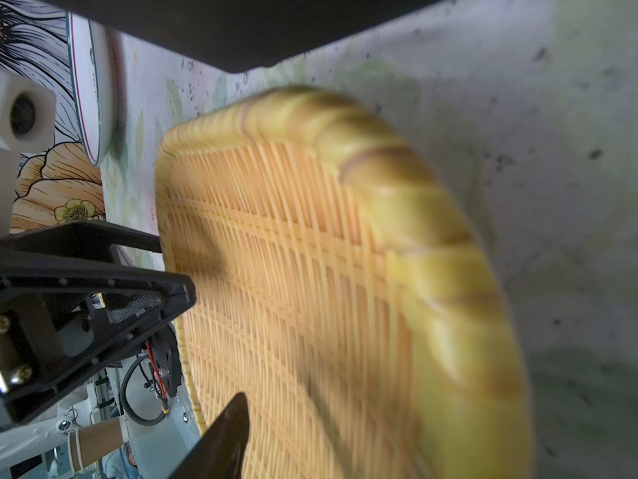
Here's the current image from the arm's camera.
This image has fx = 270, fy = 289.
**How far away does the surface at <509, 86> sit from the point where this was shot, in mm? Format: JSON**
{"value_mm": 65}

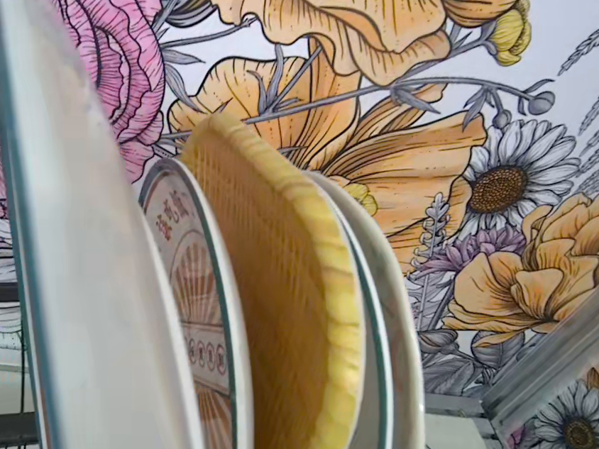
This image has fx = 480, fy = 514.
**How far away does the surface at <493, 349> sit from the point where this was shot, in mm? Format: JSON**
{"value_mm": 693}

